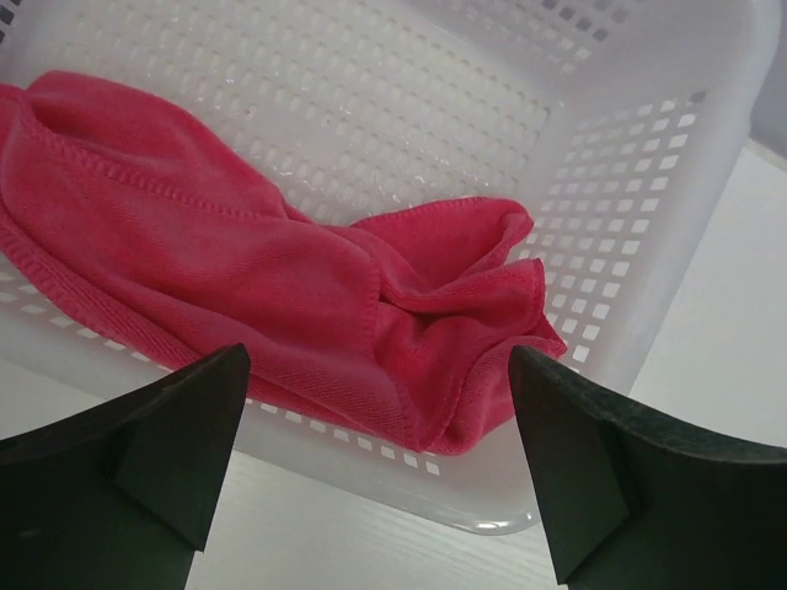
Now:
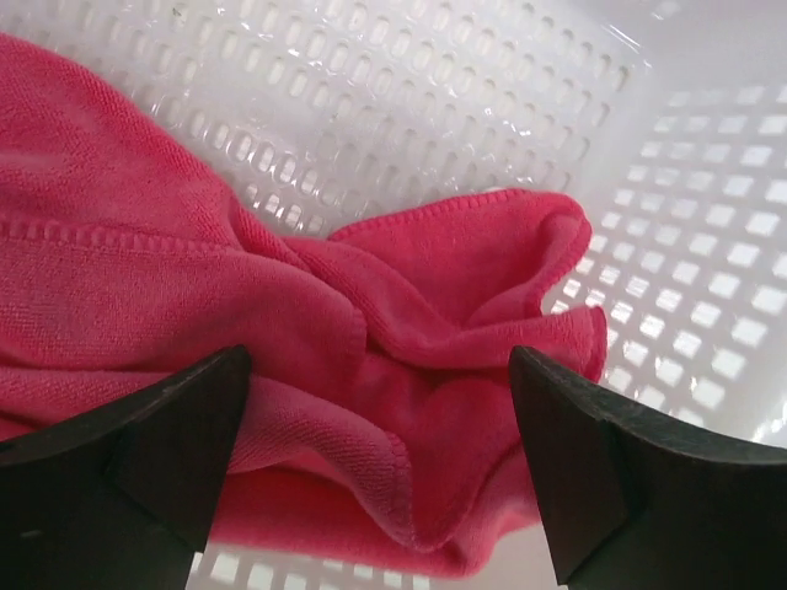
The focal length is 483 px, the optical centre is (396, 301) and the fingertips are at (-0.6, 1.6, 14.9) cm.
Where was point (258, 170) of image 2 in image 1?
[298, 178]
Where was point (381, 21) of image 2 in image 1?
[382, 79]
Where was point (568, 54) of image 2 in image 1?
[508, 99]
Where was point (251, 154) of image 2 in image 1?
[292, 167]
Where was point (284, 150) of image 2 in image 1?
[316, 164]
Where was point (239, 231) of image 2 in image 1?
[287, 214]
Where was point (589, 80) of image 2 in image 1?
[524, 116]
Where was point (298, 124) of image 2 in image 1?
[325, 147]
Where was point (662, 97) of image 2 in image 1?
[573, 124]
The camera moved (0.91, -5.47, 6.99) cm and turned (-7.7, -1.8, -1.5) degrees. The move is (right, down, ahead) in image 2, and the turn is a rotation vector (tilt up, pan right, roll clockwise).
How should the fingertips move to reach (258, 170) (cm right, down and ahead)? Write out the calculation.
Same point in image 1: (298, 178)
Lens distortion: small
Without the rotation = (298, 178) rotated by (7.7, 1.8, 1.5) degrees = (314, 104)
Parallax in y = 104 - 170 = -66 px
Pixels from centre = 104 - 301 = -197 px
Depth = (focal length * move down - pixels from centre * move ahead) / parallax = (483 * (-5.47) - (-197) * 6.99) / (-66) = (-2642.01 - (-1377.03)) / (-66) = -1264.98 / (-66) = 19.2 cm
Right of the camera = (x - centre x) * depth / focal length = (258 - 396) * 19.2 / 483 = -5.5 cm
Down from the camera = (y - centre y) * depth / focal length = (170 - 301) * 19.2 / 483 = -5.2 cm
From the fingertips = (right, down, depth) - fingertips = (-5.5, -5.2, 19.2) - (-0.6, 1.6, 14.9) = (-4.9, -6.8, 4.3) cm
Between the fingers? no
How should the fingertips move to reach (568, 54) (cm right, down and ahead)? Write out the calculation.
Same point in image 1: (508, 99)
Lens distortion: small
Without the rotation = (508, 99) rotated by (7.7, 1.8, 1.5) degrees = (539, 19)
Parallax in y = 19 - 54 = -35 px
Pixels from centre = 19 - 301 = -282 px
Depth = (focal length * move down - pixels from centre * move ahead) / parallax = (483 * (-5.47) - (-282) * 6.99) / (-35) = (-2642.01 - (-1971.18)) / (-35) = -670.83 / (-35) = 19.2 cm
Right of the camera: about 6.9 cm
Down from the camera: about -10.0 cm
From the fingertips = (right, down, depth) - fingertips = (6.9, -10.0, 19.2) - (-0.6, 1.6, 14.9) = (7.5, -11.6, 4.3) cm
Between the fingers? no
